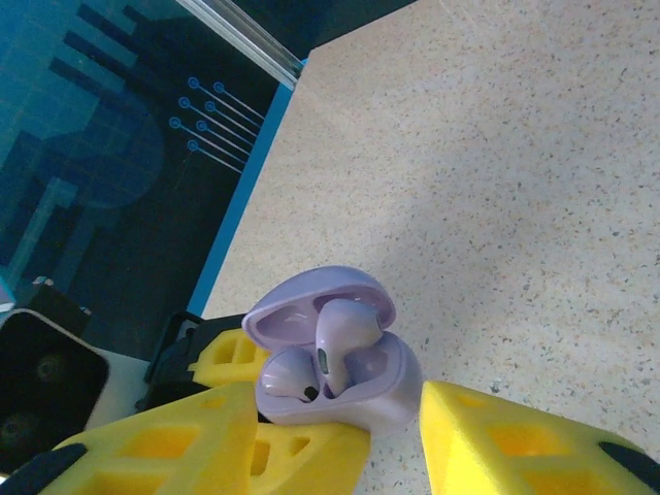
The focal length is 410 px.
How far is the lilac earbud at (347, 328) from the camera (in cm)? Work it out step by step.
Real size ~ 2.0 cm
Endpoints: (320, 369), (363, 305)
Apparent size = sqrt((363 - 320)**2 + (369 - 305)**2) = 77 px
Depth = focal length * real size / apparent size = 410 * 2.0 / 77 = 10.6 cm
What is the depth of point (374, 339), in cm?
10.4
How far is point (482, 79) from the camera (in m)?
0.383
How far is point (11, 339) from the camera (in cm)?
11.7
